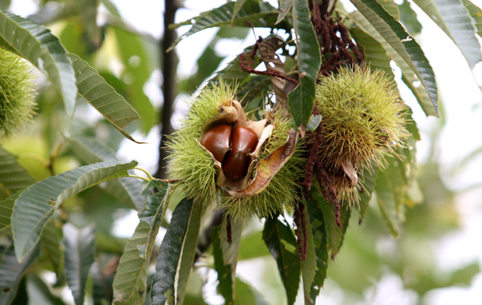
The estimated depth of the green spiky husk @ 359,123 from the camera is 0.315 m.
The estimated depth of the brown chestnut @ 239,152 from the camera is 0.318 m.
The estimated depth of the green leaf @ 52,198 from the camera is 0.293 m.
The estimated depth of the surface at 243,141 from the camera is 0.322 m.
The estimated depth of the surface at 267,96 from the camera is 0.362 m.
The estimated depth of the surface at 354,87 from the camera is 0.319 m.
